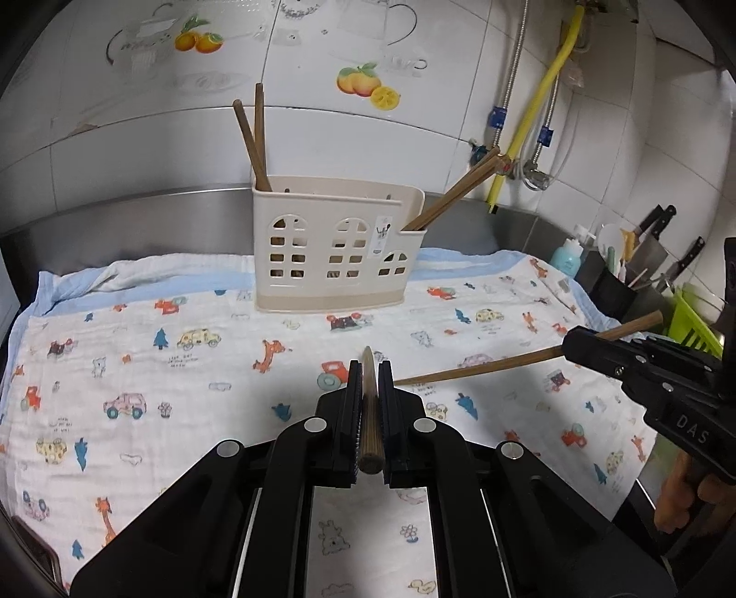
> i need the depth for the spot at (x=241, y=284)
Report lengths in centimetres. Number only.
34
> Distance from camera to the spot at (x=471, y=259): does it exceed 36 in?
No.
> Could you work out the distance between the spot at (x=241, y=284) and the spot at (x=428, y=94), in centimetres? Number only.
39
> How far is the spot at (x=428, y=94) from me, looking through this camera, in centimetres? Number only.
35
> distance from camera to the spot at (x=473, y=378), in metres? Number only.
0.29
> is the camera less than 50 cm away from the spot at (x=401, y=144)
Yes.
